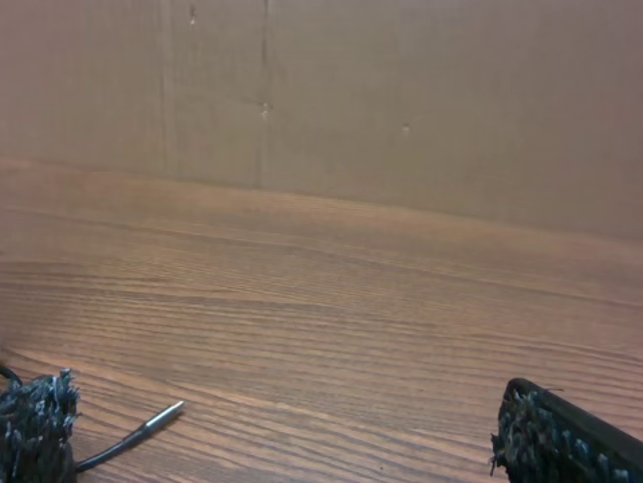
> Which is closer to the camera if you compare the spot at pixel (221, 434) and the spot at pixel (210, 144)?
spot at pixel (221, 434)
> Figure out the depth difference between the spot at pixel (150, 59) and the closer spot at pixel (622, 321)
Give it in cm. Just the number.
15.0
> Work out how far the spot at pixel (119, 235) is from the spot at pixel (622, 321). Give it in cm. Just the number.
52.8
